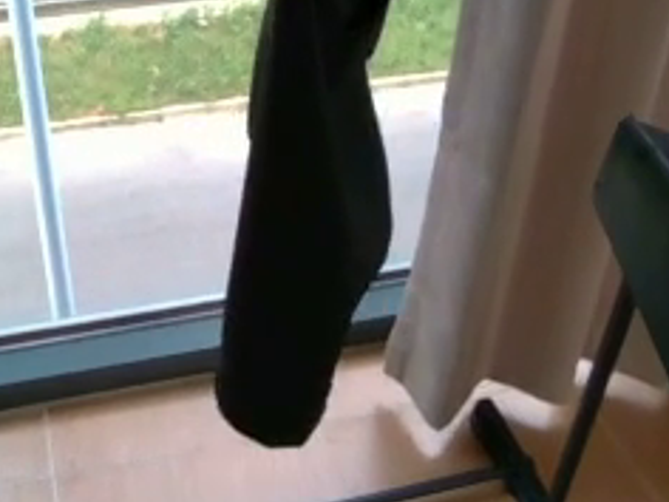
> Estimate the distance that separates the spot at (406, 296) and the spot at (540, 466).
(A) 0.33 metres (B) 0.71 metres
A
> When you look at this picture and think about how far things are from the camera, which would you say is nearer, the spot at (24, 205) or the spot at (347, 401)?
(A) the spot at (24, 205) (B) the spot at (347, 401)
A
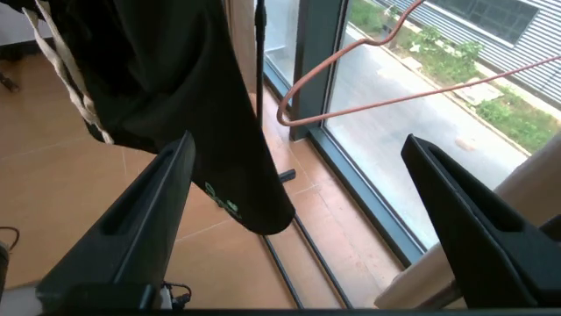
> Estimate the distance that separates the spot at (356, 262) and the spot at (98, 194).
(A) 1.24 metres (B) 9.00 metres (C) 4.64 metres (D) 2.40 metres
A
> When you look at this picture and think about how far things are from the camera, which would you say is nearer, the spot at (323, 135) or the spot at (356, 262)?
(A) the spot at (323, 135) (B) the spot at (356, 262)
B
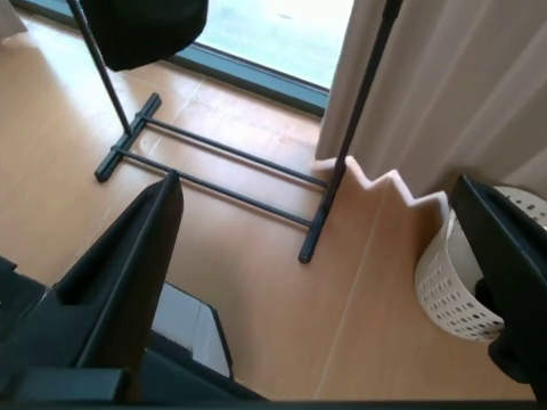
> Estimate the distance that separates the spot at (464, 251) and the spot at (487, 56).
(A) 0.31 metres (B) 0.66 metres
B
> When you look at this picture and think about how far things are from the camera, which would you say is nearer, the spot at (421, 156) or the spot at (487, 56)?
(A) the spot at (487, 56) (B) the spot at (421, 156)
A
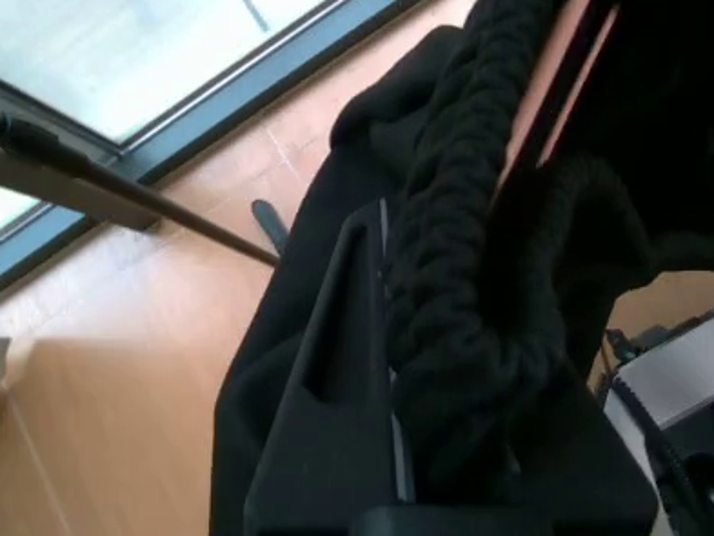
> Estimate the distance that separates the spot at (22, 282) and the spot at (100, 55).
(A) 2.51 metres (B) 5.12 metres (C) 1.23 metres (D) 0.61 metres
D
